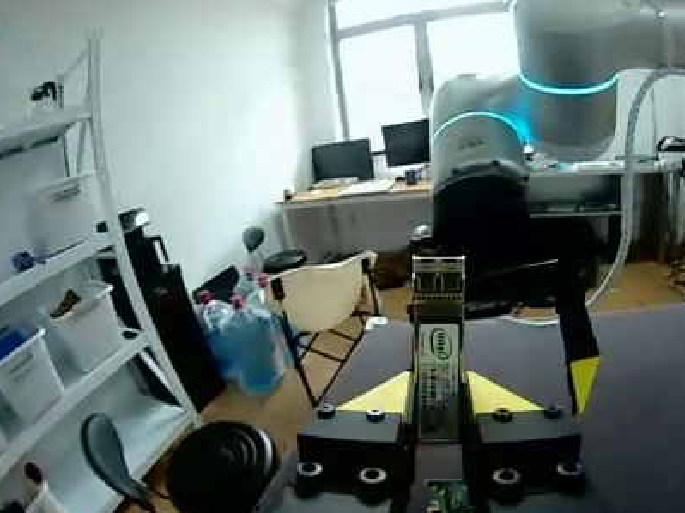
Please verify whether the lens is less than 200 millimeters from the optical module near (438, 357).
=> Yep.
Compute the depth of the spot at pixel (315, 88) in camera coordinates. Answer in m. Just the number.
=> 3.151
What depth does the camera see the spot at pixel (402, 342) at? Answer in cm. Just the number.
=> 64.2
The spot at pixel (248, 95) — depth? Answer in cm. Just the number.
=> 255.2
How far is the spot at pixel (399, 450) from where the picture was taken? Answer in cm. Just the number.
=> 7.3
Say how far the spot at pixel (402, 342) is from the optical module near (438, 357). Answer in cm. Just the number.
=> 56.8
